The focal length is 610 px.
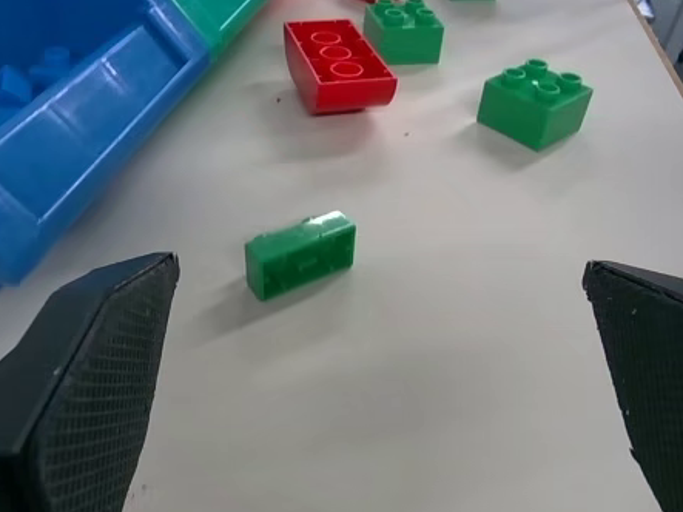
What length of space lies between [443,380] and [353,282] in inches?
1.63

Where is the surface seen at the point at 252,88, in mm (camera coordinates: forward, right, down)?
(268, -40, -74)

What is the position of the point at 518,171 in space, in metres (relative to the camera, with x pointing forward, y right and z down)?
(0.232, 0.068, -0.032)

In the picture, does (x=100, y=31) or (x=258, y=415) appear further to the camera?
(x=100, y=31)

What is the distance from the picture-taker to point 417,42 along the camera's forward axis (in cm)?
28.9

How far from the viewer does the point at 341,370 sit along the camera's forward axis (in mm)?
158

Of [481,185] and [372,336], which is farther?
[481,185]

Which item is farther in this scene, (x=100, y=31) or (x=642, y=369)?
(x=100, y=31)

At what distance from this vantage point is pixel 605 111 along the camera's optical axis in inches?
10.64

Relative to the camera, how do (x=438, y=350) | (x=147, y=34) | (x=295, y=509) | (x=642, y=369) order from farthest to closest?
(x=147, y=34)
(x=438, y=350)
(x=295, y=509)
(x=642, y=369)

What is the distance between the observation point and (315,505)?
5.03 inches

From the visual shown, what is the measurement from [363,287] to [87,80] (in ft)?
0.323

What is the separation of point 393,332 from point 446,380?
2.0 centimetres

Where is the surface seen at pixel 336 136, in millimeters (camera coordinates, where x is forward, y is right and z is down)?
(243, -2, -48)

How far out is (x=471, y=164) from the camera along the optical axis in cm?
23.4

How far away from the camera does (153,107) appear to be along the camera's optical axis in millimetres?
189

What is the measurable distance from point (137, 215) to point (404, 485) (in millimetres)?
120

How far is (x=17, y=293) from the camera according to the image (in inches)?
6.57

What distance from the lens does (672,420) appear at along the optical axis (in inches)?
3.04

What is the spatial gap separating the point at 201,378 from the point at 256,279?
0.104 ft

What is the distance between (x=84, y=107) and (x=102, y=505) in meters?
0.126

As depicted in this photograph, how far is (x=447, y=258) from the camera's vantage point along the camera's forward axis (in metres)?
0.192

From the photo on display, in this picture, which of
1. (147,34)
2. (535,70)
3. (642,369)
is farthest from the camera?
(535,70)
